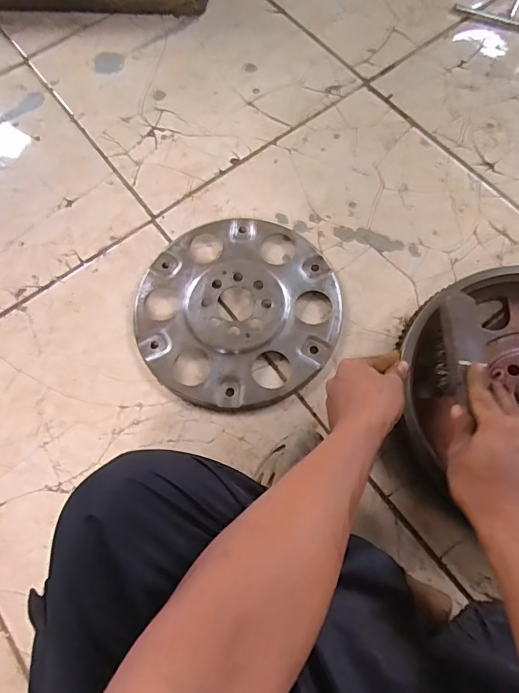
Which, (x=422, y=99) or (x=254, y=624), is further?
(x=422, y=99)

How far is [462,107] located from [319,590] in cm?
71.3

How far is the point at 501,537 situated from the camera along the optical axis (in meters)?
0.375

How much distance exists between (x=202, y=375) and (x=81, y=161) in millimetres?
392

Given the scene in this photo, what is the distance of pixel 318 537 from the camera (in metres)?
0.317

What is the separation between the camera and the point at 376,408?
433 millimetres

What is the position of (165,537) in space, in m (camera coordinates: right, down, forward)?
(-0.061, 0.124, 0.312)

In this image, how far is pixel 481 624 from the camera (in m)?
0.452

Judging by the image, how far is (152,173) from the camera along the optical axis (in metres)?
0.703

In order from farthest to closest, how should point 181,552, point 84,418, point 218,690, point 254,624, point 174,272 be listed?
point 174,272 > point 84,418 > point 181,552 > point 254,624 > point 218,690

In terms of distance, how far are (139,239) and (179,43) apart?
35.9 cm

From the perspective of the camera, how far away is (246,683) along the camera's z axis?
246mm

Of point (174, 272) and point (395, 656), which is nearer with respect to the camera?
point (395, 656)

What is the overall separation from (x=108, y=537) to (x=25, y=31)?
87.3 cm

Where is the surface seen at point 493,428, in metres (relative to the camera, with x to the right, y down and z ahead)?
(0.204, 0.071, 0.418)

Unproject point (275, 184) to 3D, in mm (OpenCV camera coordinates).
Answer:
(23, -234, 691)

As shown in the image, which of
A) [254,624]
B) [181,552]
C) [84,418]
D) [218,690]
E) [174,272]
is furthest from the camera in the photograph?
[174,272]

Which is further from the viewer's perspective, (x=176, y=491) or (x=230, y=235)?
(x=230, y=235)

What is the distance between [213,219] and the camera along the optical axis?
0.674 m

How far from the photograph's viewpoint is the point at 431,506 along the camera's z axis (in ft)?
1.774

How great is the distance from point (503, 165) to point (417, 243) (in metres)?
0.181

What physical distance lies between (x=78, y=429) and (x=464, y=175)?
2.039 feet

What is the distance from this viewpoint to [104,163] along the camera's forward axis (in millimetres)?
709
